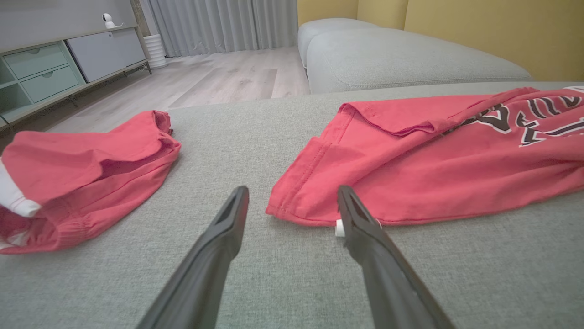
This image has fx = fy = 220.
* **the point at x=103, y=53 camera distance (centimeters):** 181.2
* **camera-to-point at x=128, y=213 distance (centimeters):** 19.0
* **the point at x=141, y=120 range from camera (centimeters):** 27.0
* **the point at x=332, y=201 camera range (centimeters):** 16.6
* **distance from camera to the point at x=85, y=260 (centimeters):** 16.0
